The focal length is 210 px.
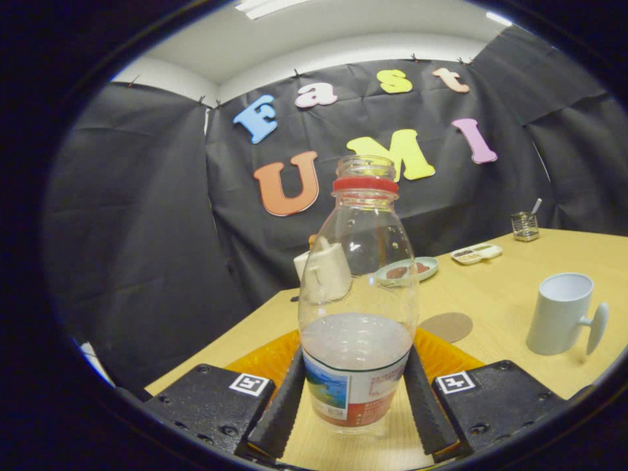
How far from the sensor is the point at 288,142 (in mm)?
975

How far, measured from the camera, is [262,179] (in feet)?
3.250

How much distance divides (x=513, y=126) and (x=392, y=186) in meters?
1.369

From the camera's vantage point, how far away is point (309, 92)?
3.171 ft

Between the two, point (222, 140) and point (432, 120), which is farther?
point (222, 140)

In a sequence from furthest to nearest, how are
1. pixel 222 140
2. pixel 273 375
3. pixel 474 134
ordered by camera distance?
pixel 222 140 → pixel 474 134 → pixel 273 375

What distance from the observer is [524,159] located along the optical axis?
635 mm

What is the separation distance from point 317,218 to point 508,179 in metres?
0.963

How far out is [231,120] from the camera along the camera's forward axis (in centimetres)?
107.8

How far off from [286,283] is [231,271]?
0.276 m

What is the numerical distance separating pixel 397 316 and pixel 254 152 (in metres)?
1.135

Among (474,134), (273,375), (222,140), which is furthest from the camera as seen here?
(222,140)

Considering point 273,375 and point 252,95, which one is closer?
point 273,375

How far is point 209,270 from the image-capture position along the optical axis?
34.44 inches

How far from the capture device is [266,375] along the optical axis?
7.9 centimetres

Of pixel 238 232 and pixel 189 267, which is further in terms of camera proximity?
pixel 238 232

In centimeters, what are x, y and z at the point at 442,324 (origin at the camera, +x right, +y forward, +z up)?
(19.9, 26.9, -16.5)

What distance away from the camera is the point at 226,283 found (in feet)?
3.022

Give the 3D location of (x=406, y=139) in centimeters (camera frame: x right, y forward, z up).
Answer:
(40.1, 82.8, 51.6)

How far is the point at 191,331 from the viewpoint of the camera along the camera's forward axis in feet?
2.269

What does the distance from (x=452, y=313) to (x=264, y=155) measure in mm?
1065

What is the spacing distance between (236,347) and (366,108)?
1202 mm

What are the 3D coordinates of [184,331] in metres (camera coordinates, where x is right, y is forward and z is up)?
(-0.552, 0.671, -0.425)
